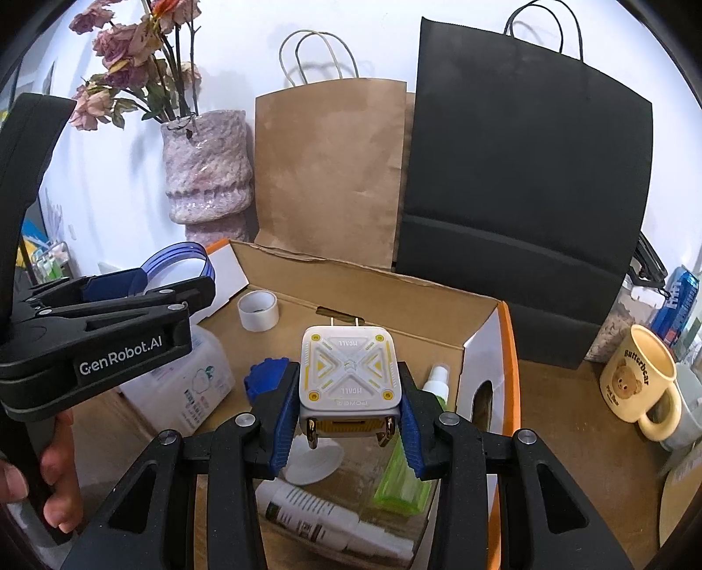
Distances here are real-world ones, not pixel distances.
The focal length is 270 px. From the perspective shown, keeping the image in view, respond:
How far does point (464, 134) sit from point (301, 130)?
0.182 m

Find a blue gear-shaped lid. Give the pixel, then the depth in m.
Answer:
(265, 379), 0.203 m

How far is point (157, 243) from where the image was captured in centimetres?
54.2

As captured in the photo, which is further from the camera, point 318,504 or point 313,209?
point 313,209

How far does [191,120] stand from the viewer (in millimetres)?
225

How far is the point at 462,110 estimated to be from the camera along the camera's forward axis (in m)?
0.166

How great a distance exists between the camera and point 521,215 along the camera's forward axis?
0.624ft

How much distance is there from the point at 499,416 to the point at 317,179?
0.281m

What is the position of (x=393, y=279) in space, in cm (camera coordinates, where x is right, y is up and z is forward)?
(4.4, 1.7, 25.2)

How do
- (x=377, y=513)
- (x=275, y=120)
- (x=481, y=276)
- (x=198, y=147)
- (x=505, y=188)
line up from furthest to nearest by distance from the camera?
(x=275, y=120) → (x=198, y=147) → (x=481, y=276) → (x=505, y=188) → (x=377, y=513)

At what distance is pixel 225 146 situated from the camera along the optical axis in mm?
271

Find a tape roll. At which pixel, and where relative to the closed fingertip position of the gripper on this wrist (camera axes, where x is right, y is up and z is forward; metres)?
(258, 310), offset (-0.100, 0.022, 0.160)

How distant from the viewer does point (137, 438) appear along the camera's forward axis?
0.109m

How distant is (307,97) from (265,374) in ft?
0.962

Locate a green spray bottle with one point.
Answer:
(406, 469)

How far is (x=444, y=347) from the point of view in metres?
0.263

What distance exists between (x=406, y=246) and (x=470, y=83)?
163 mm

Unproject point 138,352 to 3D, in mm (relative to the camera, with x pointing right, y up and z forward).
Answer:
(-70, -18, 70)

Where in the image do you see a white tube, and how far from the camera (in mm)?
[324,517], 108 mm

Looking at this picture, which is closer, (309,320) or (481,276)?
(481,276)

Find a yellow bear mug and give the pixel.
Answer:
[638, 383]

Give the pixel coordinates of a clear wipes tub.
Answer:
[189,385]

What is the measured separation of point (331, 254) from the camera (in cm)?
30.9
